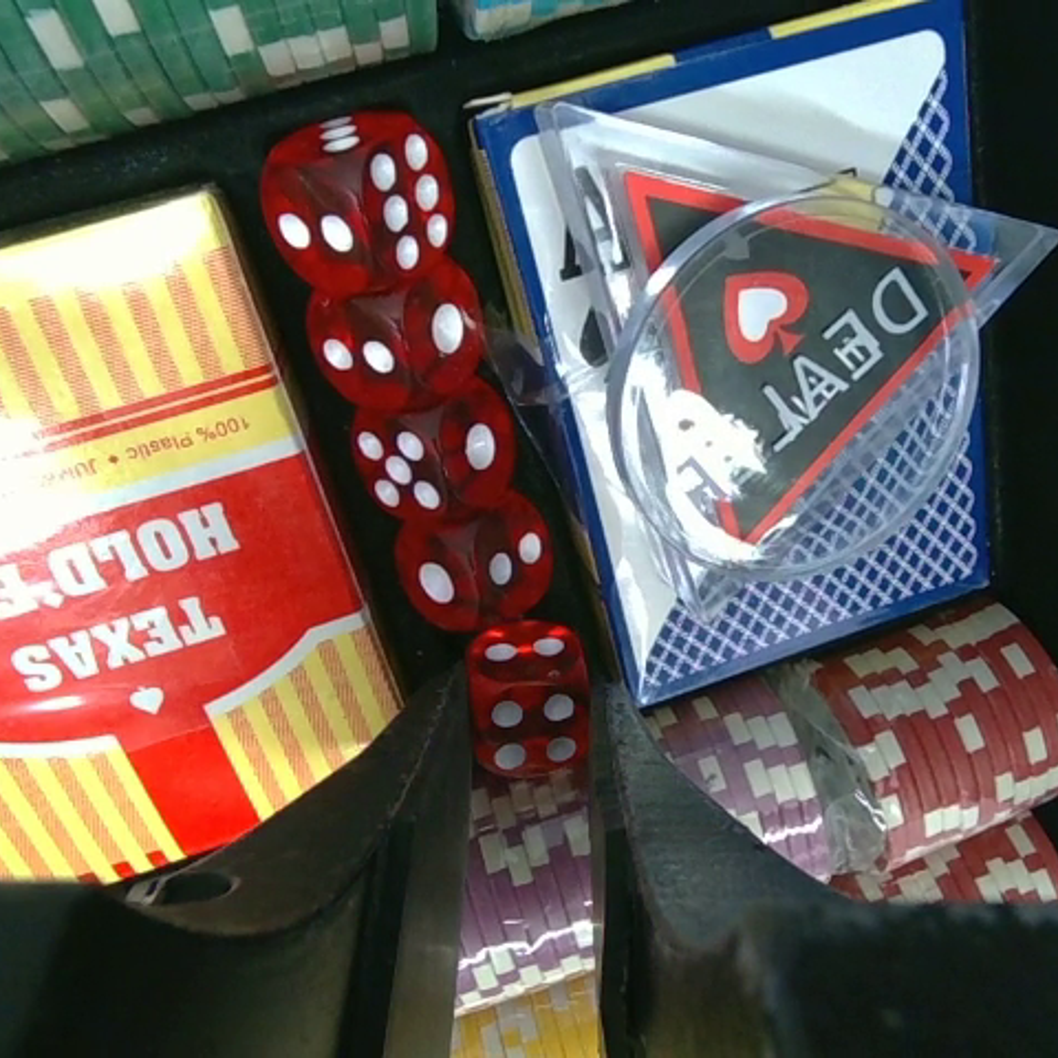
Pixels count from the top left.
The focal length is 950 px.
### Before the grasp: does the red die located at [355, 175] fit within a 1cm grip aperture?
no

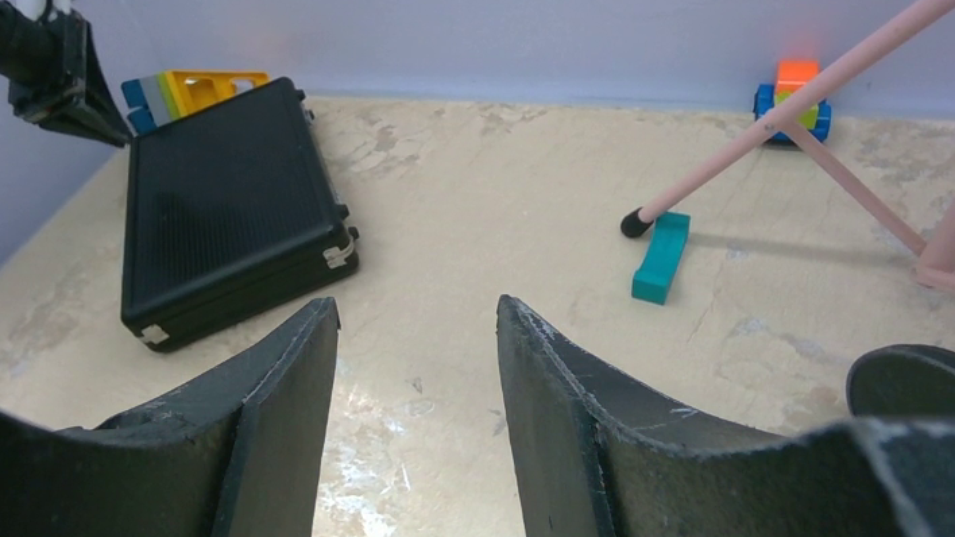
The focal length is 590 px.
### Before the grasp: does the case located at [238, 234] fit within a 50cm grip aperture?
yes

